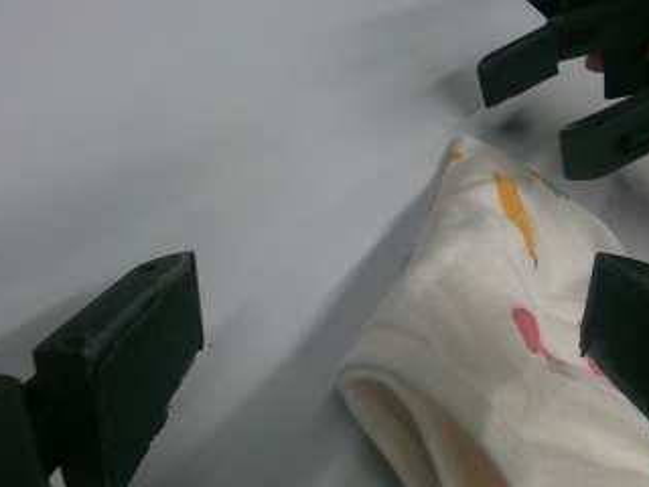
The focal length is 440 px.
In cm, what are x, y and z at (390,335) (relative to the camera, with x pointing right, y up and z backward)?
(1.7, -2.3, -11.1)

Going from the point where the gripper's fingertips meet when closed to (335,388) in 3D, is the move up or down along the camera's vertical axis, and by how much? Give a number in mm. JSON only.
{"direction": "down", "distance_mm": 34}

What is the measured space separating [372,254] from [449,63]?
15.2cm

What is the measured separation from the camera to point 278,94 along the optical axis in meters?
0.18

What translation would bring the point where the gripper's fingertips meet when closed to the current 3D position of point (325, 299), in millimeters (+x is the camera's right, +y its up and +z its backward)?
(-17, -10, -27)

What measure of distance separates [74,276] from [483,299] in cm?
10.9

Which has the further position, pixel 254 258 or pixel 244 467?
pixel 254 258

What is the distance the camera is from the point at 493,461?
96 millimetres

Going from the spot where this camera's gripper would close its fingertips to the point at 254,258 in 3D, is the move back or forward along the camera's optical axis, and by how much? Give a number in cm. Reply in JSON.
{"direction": "forward", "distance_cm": 2.6}

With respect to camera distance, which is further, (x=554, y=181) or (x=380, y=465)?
(x=554, y=181)

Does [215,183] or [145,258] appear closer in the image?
[145,258]

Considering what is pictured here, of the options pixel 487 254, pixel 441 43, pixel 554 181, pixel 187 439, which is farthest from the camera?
pixel 441 43

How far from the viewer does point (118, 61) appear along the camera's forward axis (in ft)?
0.52

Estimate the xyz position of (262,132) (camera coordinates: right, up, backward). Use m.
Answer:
(-0.023, 0.041, -0.166)

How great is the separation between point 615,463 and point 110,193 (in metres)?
0.16

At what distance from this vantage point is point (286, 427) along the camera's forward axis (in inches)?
4.56

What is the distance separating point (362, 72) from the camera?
211mm

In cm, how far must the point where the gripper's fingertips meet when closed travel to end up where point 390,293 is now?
1.5

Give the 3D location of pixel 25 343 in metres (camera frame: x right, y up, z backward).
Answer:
(-0.068, -0.023, -0.105)

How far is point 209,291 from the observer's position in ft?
0.42

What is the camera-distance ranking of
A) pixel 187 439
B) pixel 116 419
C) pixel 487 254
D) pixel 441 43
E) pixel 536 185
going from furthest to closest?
1. pixel 441 43
2. pixel 536 185
3. pixel 487 254
4. pixel 187 439
5. pixel 116 419

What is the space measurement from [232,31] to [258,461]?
16.7 centimetres

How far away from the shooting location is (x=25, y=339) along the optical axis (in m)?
0.10

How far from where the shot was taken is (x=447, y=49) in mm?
256

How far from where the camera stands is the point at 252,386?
0.12m

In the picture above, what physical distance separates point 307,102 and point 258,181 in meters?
0.05

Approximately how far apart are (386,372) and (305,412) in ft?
0.09
